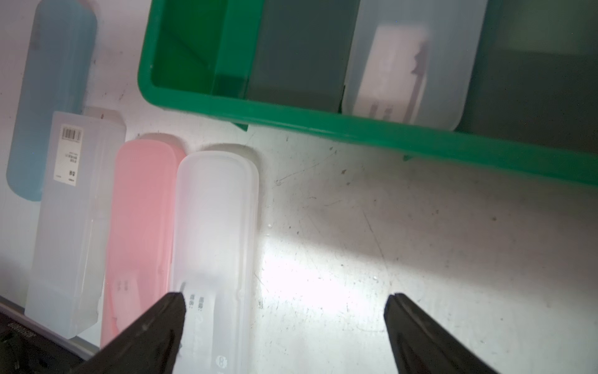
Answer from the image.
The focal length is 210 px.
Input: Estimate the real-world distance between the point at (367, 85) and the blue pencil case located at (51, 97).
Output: ~32.7 centimeters
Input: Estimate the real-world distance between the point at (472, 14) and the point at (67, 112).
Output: ~38.4 centimeters
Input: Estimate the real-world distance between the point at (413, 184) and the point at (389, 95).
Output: ~6.4 centimeters
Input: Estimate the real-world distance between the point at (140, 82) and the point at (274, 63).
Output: ~9.5 centimeters
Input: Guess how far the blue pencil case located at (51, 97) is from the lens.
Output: ~22.9 centimeters
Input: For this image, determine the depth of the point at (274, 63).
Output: ~15.7 centimeters
